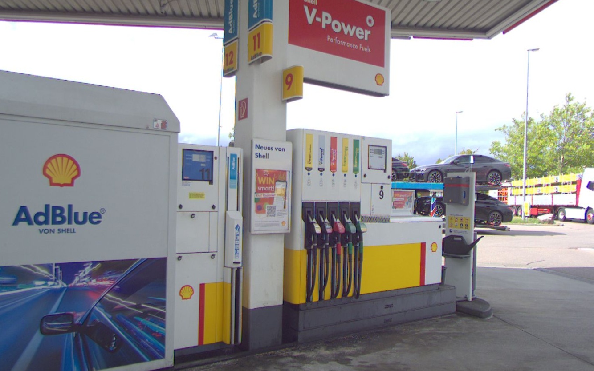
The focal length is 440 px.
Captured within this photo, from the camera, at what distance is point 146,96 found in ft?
11.4

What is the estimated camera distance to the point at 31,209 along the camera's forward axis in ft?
9.69

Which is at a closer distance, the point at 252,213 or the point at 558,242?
the point at 252,213

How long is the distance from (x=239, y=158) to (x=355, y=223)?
1.42 meters

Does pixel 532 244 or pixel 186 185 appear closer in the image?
pixel 186 185

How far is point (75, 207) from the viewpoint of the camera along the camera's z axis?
10.1ft

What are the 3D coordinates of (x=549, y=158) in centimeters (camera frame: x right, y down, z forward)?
(3366, -349, 6075)

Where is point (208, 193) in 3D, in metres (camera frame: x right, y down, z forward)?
(-0.79, 0.07, 3.88)

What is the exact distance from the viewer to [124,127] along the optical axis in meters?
3.33

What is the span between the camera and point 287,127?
15.0 ft

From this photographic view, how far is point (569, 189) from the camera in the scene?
3509cm

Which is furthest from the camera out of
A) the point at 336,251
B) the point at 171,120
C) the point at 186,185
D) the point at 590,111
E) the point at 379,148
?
the point at 590,111

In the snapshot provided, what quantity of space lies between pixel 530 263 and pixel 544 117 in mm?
56025

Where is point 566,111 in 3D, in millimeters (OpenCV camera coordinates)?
(34619, -9157, 58844)

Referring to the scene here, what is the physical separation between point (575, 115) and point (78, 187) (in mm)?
69164

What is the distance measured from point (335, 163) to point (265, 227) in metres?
1.06

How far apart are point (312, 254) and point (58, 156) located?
2.55m

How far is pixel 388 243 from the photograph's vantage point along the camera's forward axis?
17.1 feet

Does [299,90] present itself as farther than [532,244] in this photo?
No

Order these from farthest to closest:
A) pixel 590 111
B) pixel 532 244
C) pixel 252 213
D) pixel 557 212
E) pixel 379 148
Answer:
pixel 590 111 → pixel 557 212 → pixel 532 244 → pixel 379 148 → pixel 252 213

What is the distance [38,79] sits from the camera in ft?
9.90

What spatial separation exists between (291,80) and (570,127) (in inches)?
2570

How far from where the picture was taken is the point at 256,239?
167 inches
